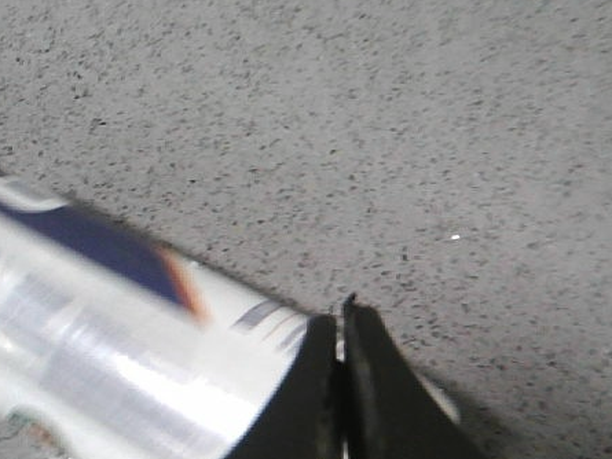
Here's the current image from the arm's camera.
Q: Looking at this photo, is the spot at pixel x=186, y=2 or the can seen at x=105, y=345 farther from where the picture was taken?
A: spot at pixel x=186, y=2
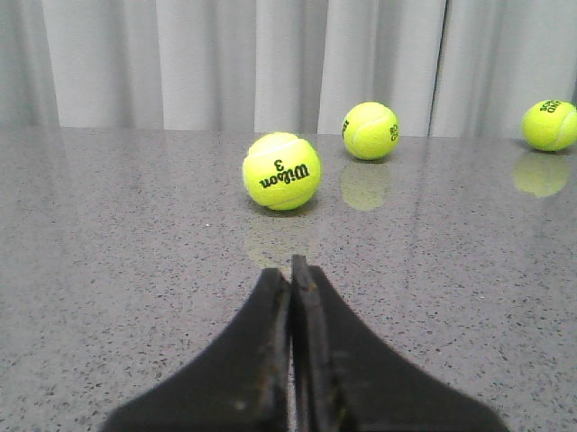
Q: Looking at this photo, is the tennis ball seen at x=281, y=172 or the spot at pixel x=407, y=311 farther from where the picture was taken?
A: tennis ball seen at x=281, y=172
